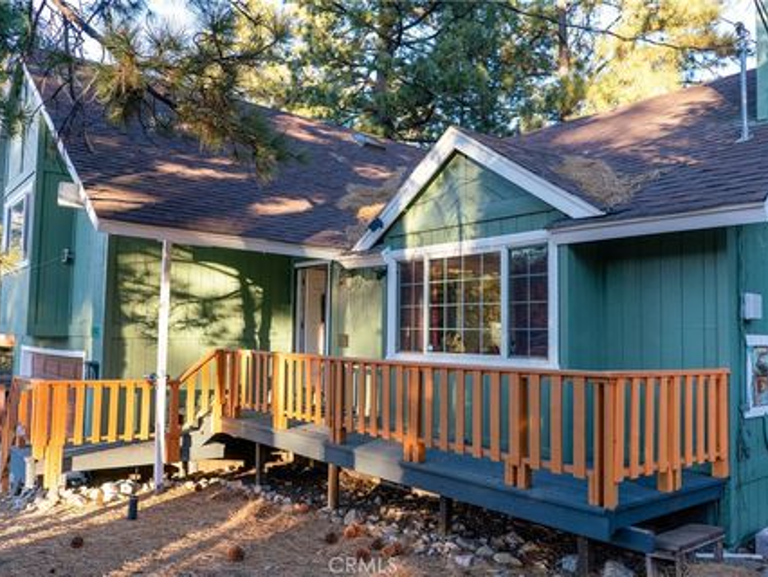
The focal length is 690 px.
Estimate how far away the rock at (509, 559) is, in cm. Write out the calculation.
Edge pixels: (492, 556), (521, 562)
Real size ~ 22.8 cm
Apparent size = sqrt((521 - 492)**2 + (562 - 556)**2) = 30 px
Depth = focal length * real size / apparent size = 690 * 22.8 / 30 = 524.4 cm
